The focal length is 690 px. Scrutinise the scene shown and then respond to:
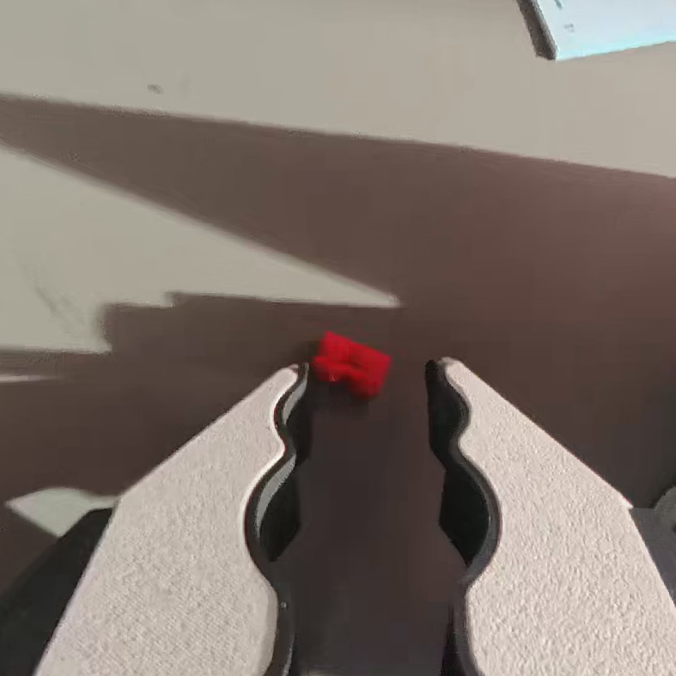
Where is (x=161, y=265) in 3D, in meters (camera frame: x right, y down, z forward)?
(-0.039, -0.014, 0.163)

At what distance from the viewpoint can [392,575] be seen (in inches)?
5.68

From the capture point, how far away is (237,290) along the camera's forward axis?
0.163 meters

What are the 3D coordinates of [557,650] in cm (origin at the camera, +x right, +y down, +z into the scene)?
(2.4, 3.5, 7.0)

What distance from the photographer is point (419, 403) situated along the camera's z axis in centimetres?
15.9

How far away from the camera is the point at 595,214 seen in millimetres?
183

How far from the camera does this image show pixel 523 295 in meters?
0.173

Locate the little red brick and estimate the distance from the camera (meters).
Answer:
(350, 368), 0.155 meters

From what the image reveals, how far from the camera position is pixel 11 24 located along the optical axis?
18.0 cm

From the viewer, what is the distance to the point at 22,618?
0.076m

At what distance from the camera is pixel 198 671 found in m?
0.069
